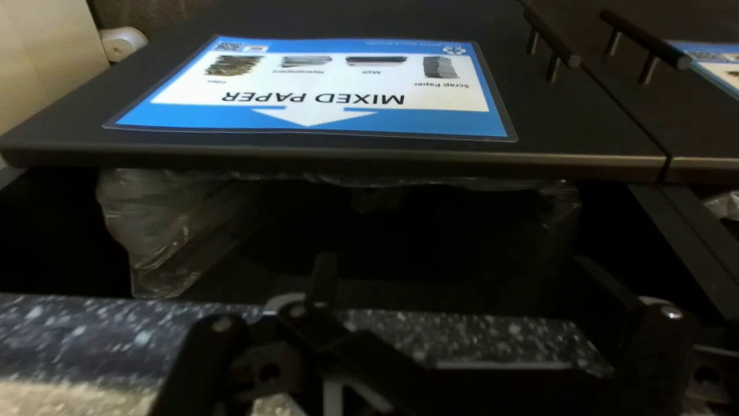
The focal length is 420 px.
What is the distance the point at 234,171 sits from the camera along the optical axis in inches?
11.61

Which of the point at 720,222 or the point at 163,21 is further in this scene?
the point at 163,21

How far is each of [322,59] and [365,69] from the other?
1.96 inches

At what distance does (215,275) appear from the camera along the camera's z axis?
1.459 ft

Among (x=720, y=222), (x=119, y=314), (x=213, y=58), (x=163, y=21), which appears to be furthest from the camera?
(x=163, y=21)

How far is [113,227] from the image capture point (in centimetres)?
35.1

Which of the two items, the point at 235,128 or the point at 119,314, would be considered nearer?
the point at 119,314

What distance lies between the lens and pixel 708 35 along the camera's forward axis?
1.549 feet

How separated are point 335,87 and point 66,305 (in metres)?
0.254

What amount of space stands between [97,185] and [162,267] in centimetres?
9.5

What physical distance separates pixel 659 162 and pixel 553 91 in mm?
111

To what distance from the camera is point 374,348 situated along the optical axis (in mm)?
92

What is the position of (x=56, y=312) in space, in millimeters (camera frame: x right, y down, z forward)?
(-116, 38, 156)

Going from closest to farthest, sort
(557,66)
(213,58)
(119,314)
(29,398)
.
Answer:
(29,398) < (119,314) < (557,66) < (213,58)

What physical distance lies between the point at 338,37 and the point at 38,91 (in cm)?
62.2

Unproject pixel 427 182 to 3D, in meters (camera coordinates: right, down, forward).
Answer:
(0.039, -0.019, 0.291)

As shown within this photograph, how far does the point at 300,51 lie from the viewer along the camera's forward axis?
43.2cm

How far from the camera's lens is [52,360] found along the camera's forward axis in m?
0.139

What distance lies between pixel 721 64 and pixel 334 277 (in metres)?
0.460

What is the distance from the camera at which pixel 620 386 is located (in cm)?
8.0

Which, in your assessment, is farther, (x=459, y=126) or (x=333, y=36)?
(x=333, y=36)

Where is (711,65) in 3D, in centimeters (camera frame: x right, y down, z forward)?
(31.8, -13.6, 39.7)

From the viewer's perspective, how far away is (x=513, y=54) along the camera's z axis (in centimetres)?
42.6
